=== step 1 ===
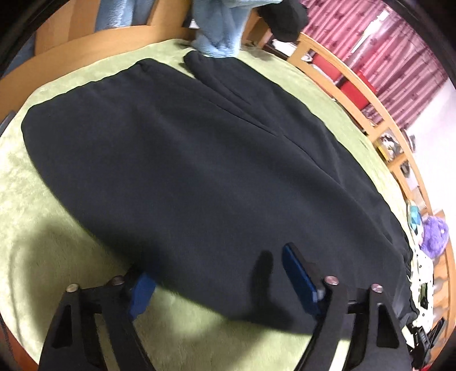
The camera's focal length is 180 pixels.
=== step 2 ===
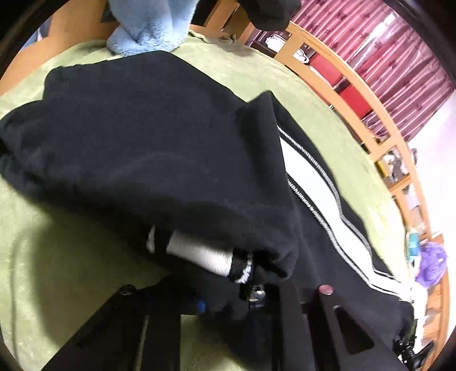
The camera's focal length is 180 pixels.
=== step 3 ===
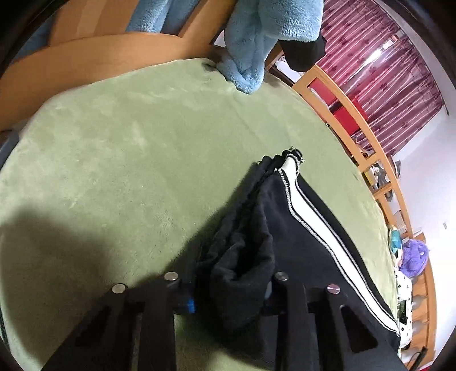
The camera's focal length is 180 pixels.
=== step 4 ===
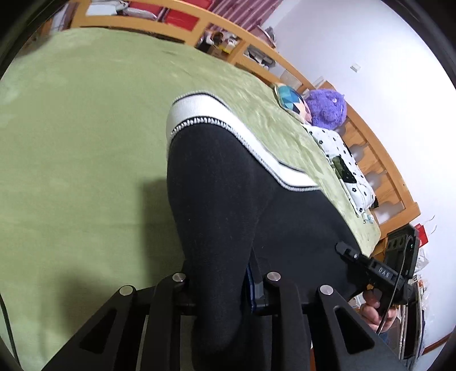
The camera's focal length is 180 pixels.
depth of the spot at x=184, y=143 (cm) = 11.1
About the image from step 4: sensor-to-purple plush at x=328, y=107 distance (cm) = 99.2
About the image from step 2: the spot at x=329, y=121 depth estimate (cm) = 49.0
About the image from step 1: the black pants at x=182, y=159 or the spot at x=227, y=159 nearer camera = black pants at x=182, y=159
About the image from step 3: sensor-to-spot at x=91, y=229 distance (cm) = 8.2
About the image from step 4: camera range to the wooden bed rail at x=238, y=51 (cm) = 73.6
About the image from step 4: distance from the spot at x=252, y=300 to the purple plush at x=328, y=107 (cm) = 137.8
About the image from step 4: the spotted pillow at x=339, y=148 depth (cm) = 97.9
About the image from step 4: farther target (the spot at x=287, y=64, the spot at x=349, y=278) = spot at x=287, y=64
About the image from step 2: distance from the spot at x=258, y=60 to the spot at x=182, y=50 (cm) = 35.2
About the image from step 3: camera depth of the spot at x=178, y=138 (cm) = 16.4
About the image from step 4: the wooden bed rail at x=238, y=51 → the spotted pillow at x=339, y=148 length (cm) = 89.5
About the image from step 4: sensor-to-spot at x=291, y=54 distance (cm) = 138.0
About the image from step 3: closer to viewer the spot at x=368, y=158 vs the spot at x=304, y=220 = spot at x=304, y=220
